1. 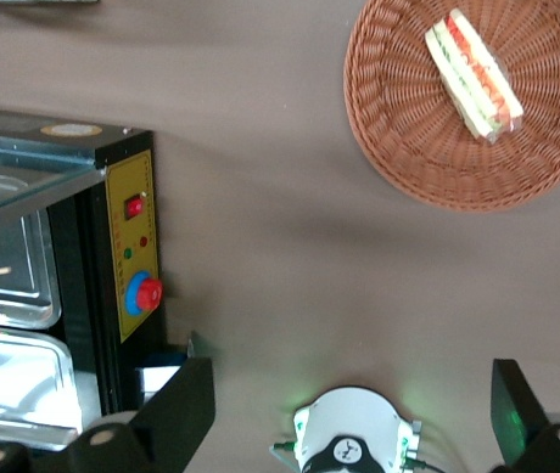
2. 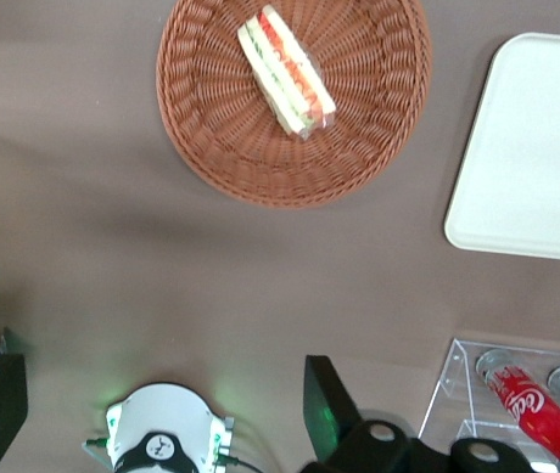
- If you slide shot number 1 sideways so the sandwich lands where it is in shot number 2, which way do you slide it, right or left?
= left
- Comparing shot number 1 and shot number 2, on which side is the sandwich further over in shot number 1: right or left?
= right
